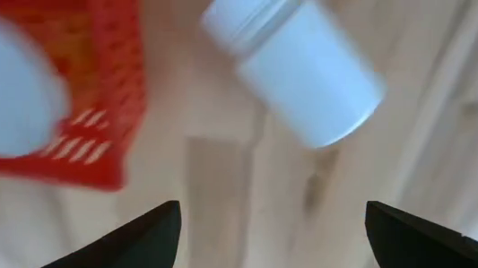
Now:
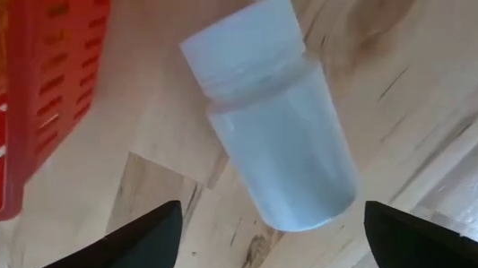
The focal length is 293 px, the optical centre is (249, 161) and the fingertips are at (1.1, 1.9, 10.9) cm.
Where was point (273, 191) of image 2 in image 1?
[304, 111]
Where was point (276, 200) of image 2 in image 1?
[309, 119]
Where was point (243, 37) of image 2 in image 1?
out of view
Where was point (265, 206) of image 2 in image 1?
[303, 129]
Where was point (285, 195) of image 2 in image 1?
[315, 111]
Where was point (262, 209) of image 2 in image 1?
[301, 133]
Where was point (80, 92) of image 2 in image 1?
[138, 92]
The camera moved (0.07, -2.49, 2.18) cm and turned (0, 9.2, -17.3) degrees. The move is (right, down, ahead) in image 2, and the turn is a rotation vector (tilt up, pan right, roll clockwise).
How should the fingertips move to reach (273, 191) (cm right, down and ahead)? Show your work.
Same point in image 1: (304, 111)
Lens distortion: small
Corrected for the turn = (304, 111) rotated by (0, -9.2, 17.3) degrees = (269, 123)
Disparity in y = 123 − 191 = -68 px
Pixels from centre = 123 − 161 = -38 px
Depth = (focal length × move down − pixels from centre × move ahead) ÷ disparity = (293 × (-2.49) − (-38) × 2.18) ÷ (-68) = (-729.57 − (-82.84)) ÷ (-68) = -646.73 ÷ (-68) = 9.5 cm
Right of the camera = (x − centre x) × depth ÷ focal length = (273 − 249) × 9.5 ÷ 293 = 0.8 cm
Down from the camera = (y − centre y) × depth ÷ focal length = (191 − 161) × 9.5 ÷ 293 = 1.0 cm
From the fingertips = (right, down, depth) − fingertips = (0.8, 1.0, 9.5) − (1.1, 1.9, 10.9) = (-0.3, -0.9, -1.4) cm
Between the fingers? maybe
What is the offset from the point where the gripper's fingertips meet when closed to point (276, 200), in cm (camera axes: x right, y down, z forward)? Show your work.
Same point in image 1: (309, 119)
Lens distortion: small
Corrected for the turn = (309, 119) rotated by (0, -9.2, 17.3) degrees = (271, 132)
Disparity in y = 132 − 200 = -68 px
Pixels from centre = 132 − 161 = -29 px
Depth = (focal length × move down − pixels from centre × move ahead) ÷ disparity = (293 × (-2.49) − (-29) × 2.18) ÷ (-68) = (-729.57 − (-63.22)) ÷ (-68) = -666.35 ÷ (-68) = 9.8 cm
Right of the camera = (x − centre x) × depth ÷ focal length = (276 − 249) × 9.8 ÷ 293 = 0.9 cm
Down from the camera = (y − centre y) × depth ÷ focal length = (200 − 161) × 9.8 ÷ 293 = 1.3 cm
From the fingertips = (right, down, depth) − fingertips = (0.9, 1.3, 9.8) − (1.1, 1.9, 10.9) = (-0.2, -0.6, -1.1) cm
Between the fingers? yes
